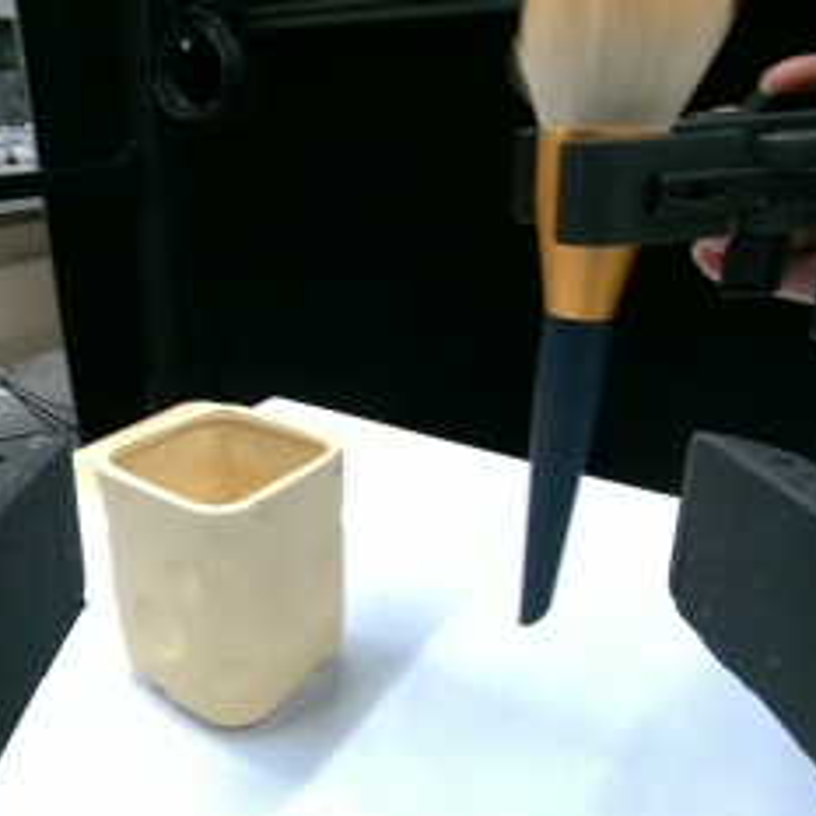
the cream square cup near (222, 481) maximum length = 14.0 cm
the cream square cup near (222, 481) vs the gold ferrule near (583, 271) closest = the gold ferrule
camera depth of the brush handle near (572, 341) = 19.5 cm
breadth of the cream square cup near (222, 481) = 9.6 cm
